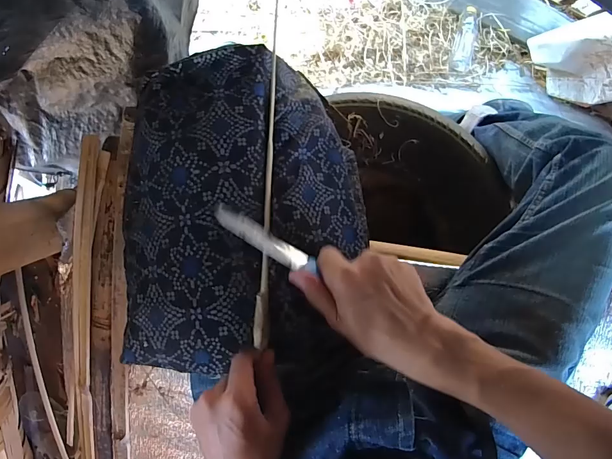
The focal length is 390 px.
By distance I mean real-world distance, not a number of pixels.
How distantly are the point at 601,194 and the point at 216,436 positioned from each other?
0.465 m

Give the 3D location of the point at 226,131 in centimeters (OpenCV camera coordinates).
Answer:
(-7.2, -9.1, 35.2)

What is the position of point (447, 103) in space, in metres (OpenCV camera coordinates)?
(0.358, -0.310, 0.900)

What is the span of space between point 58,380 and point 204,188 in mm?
478

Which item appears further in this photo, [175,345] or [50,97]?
[50,97]

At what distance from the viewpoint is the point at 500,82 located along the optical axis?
3.137 feet

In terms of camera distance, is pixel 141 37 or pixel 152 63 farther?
pixel 152 63

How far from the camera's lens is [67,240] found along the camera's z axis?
435mm

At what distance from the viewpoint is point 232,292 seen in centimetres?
32.9

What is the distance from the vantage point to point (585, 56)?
29.75 inches

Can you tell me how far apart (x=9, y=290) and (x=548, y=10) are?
1.432 m

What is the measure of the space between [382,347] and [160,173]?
24.8 cm

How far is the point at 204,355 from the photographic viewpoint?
0.329 m

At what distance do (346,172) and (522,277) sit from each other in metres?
0.221

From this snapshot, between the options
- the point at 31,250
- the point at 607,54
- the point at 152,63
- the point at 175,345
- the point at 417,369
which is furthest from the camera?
the point at 607,54

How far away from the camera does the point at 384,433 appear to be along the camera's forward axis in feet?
0.852

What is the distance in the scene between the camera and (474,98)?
92.7cm

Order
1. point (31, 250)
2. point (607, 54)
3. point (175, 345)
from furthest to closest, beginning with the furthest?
point (607, 54), point (31, 250), point (175, 345)

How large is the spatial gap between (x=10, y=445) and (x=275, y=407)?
494 mm

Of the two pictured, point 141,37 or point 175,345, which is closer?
point 175,345

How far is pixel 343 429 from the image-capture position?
10.56 inches

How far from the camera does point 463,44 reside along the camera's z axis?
89.4cm

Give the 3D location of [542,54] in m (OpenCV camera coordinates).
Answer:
(0.643, -0.463, 0.832)
